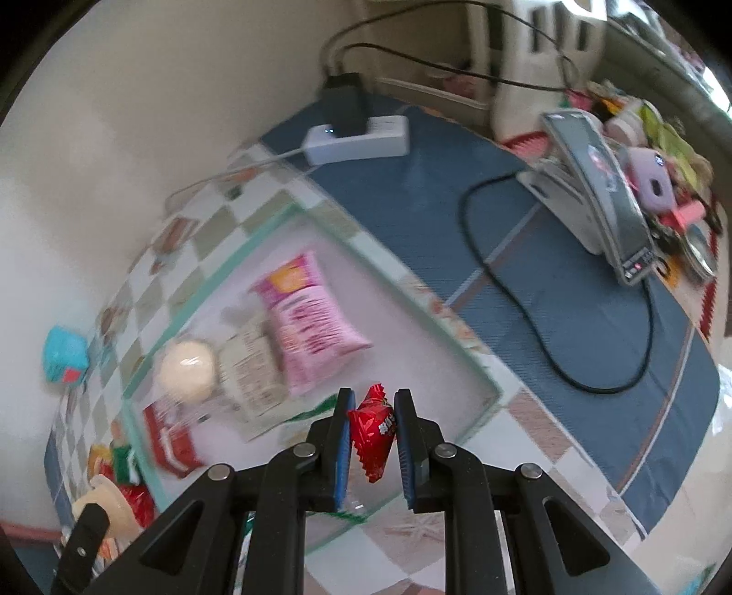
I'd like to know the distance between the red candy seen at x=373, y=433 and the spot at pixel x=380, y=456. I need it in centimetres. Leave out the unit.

1.1

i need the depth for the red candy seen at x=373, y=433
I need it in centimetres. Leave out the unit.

9.5

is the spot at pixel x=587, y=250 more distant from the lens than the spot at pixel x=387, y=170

No

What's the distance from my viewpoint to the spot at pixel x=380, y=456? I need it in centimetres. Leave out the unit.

9.6

